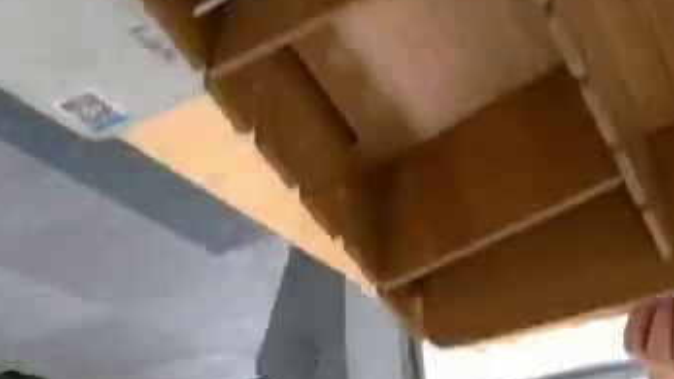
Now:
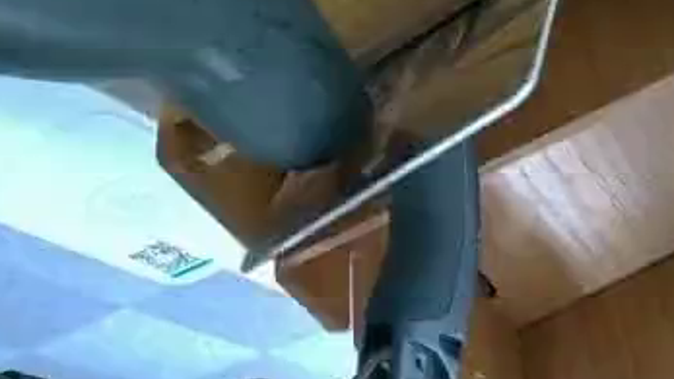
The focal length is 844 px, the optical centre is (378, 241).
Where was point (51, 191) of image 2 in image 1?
[9, 37]
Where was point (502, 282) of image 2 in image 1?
[361, 132]
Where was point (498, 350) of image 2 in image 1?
[355, 185]
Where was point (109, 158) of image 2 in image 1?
[63, 10]
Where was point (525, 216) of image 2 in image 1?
[380, 75]
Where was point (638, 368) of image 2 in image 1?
[453, 187]
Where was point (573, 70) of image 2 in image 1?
out of view
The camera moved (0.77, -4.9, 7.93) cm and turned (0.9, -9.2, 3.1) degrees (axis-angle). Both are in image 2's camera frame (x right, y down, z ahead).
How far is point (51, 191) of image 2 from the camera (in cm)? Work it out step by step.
In image 1: (9, 37)
Lens distortion: small
Without the rotation = (9, 37) rotated by (-0.9, 9.2, -3.1) degrees = (153, 77)
Shift in y = 77 - 191 = -114 px
Pixels from centre = 77 - 241 = -164 px
Depth = (focal length * move down - pixels from centre * move ahead) / shift = (844 * (-4.9) - (-164) * 7.93) / (-114) = (-4135.6 - (-1300.52)) / (-114) = -2835.08 / (-114) = 24.9 cm
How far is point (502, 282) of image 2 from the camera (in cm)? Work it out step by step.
In image 1: (361, 132)
Lens distortion: small
Without the rotation = (361, 132) rotated by (-0.9, 9.2, -3.1) degrees = (492, 142)
Shift in y = 142 - 282 = -140 px
Pixels from centre = 142 - 241 = -99 px
Depth = (focal length * move down - pixels from centre * move ahead) / shift = (844 * (-4.9) - (-99) * 7.93) / (-140) = (-4135.6 - (-785.07)) / (-140) = -3350.53 / (-140) = 23.9 cm
